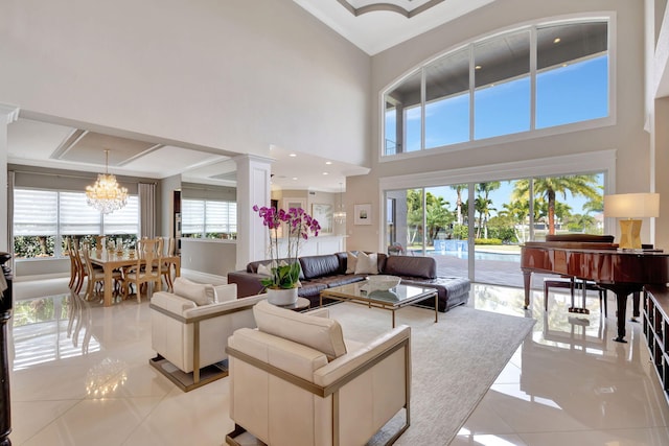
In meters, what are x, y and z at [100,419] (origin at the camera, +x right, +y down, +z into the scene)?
(-1.54, 1.30, 2.07)

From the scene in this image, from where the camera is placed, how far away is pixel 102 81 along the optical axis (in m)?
3.98

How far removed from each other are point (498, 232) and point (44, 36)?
307 inches

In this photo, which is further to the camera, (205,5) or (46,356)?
(205,5)

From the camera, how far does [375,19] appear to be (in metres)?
7.21

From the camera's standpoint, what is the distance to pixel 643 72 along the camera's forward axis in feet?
16.5

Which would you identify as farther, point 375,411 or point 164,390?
point 164,390

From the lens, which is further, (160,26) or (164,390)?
(160,26)

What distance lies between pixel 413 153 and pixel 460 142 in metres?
1.14

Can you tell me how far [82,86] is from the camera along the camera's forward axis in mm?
3826

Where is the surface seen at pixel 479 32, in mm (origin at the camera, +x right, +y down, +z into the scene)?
(3135, -4119, 6789)

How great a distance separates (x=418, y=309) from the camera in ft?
15.6

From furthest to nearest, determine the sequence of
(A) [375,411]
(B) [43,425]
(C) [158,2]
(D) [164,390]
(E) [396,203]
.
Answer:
(E) [396,203], (C) [158,2], (D) [164,390], (B) [43,425], (A) [375,411]

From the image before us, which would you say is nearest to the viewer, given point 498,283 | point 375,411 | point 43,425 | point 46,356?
point 375,411

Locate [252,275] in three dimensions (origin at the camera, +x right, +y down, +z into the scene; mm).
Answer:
(-1138, 725, 4348)

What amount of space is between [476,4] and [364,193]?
4.94m

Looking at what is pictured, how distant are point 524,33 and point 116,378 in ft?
28.1

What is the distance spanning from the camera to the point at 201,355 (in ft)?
8.32

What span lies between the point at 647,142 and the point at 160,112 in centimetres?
761

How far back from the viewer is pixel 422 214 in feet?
25.5

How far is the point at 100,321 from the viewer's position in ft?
13.8

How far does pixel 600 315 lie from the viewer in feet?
14.2

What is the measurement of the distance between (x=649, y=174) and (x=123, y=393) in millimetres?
7426
